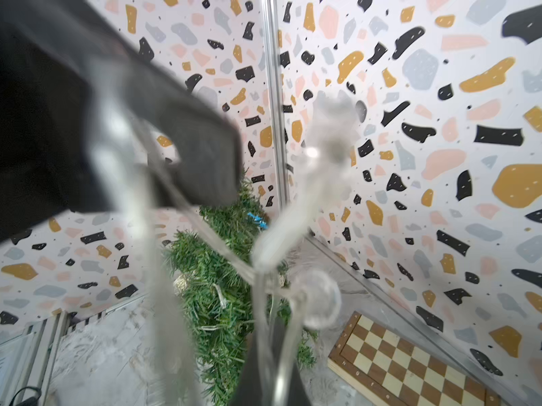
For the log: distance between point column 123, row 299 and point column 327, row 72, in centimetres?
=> Roughly 83.1 centimetres
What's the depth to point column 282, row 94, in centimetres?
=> Roughly 70.6 centimetres
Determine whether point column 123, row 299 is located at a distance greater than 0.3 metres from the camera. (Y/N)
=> Y
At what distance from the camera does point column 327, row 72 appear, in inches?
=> Roughly 21.2 inches
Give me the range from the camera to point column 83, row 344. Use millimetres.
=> Roughly 538 millimetres
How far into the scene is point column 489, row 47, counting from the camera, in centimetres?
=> Roughly 30.5 centimetres
